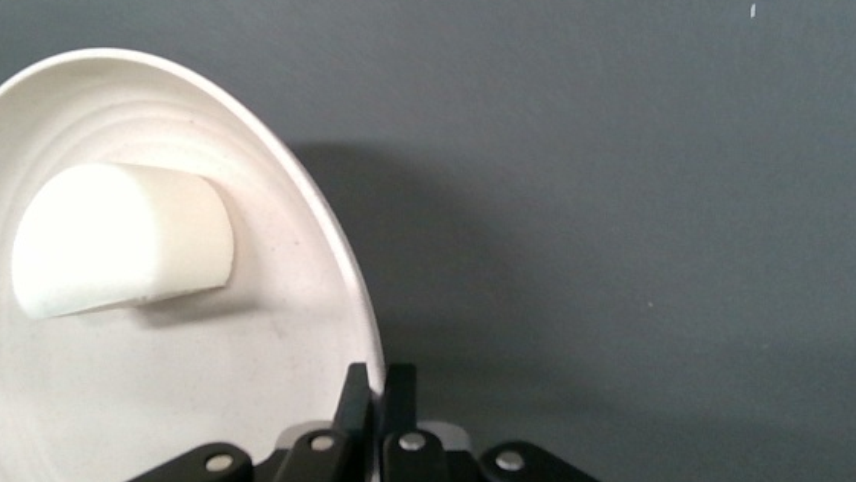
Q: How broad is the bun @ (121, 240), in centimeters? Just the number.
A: 4
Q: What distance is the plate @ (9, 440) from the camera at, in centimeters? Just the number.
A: 20
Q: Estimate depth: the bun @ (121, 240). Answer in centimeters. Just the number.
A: 15
